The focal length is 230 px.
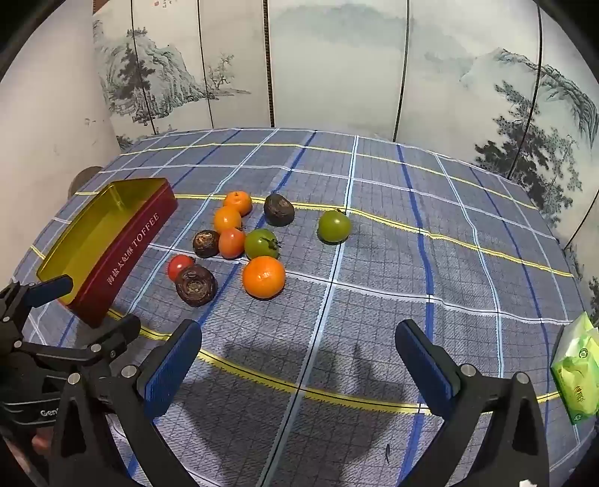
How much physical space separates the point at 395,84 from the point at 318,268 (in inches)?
30.48

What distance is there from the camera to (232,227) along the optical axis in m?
0.242

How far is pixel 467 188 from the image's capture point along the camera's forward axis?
0.360 meters

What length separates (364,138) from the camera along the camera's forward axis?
0.492 meters

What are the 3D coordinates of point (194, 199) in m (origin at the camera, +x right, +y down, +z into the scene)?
(-0.165, -0.087, 0.334)

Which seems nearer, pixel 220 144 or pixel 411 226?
pixel 411 226

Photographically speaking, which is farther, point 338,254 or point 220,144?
point 220,144

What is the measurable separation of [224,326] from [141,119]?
1664 mm

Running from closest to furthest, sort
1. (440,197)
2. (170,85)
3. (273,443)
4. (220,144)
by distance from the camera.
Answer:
1. (273,443)
2. (440,197)
3. (220,144)
4. (170,85)

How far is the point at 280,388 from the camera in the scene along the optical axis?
0.528 ft

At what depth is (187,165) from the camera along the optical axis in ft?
1.392

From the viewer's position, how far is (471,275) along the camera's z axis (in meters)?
0.222

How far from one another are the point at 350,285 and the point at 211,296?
5.42 inches

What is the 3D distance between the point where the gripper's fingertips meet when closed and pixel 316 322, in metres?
0.076

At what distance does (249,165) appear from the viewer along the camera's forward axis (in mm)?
399

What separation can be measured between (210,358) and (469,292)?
279 millimetres

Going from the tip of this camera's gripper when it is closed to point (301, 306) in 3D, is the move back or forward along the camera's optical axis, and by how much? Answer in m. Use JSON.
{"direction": "forward", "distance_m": 0.081}

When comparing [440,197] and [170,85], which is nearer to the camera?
[440,197]

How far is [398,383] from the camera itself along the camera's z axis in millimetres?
157

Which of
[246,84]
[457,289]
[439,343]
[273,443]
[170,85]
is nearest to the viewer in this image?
[273,443]

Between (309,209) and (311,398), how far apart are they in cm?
22.8

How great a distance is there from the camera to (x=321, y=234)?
0.257 m

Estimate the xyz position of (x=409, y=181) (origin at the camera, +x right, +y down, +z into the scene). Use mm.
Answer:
(198, -128, 359)

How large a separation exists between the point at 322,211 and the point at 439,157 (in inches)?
15.67

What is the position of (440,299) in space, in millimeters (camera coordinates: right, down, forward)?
(149, 48, 203)

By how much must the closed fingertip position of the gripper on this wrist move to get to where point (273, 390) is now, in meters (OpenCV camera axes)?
(-0.021, 0.073, 0.030)

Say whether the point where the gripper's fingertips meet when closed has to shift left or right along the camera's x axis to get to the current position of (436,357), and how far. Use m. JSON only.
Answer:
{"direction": "right", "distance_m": 0.051}
